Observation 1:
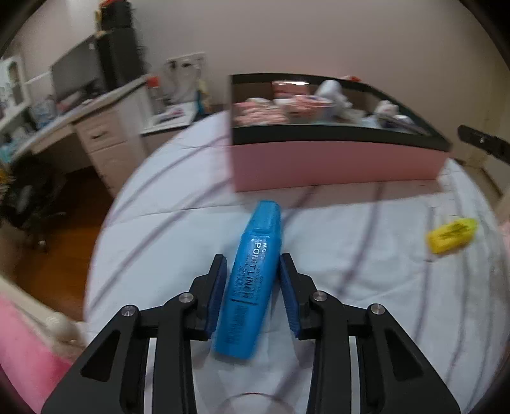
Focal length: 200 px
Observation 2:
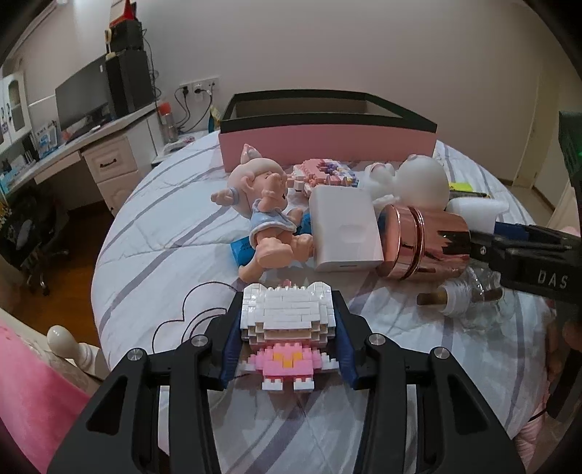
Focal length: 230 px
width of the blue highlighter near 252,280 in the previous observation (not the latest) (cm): 2.5
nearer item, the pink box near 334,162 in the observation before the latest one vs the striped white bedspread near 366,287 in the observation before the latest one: striped white bedspread
